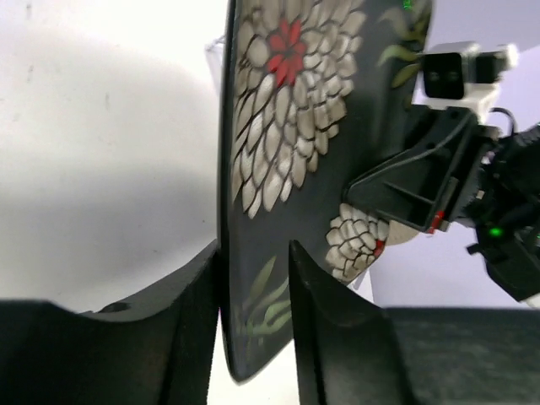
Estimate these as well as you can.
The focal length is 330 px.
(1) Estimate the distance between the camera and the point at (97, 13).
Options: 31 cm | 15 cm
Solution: 31 cm
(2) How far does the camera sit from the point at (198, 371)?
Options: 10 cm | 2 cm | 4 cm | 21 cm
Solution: 10 cm
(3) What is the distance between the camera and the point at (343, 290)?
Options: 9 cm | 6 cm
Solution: 9 cm
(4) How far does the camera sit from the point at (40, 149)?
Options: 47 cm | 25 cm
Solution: 25 cm
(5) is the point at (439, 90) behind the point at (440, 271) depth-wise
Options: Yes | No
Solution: No
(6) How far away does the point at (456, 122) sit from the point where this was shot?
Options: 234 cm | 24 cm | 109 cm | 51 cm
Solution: 24 cm
